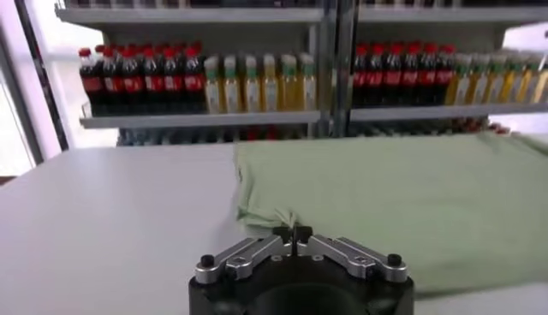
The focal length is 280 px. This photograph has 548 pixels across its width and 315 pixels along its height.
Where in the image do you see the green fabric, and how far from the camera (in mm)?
(278, 216), 335 mm

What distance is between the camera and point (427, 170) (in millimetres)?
456

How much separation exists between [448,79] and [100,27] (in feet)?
4.635

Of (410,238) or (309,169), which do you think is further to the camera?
(309,169)

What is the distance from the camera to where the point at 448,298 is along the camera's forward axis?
0.780 feet

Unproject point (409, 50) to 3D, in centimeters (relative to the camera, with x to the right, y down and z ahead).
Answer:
(51.9, -42.5, 107.4)

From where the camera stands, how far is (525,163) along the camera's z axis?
477mm

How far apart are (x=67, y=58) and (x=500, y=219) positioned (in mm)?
1924

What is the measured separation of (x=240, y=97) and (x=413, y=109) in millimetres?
680

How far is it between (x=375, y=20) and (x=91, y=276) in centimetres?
109.5

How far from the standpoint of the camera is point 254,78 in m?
1.039

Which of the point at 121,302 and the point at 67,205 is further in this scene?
the point at 67,205

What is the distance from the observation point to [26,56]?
4.995 ft

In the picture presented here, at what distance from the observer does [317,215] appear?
34.8cm

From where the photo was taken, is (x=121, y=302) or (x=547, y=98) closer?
(x=121, y=302)

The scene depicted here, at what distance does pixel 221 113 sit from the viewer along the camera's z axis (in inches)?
42.16

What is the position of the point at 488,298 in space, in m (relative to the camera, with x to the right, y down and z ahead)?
(0.182, 0.116, 0.238)

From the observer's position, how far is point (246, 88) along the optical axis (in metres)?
1.047
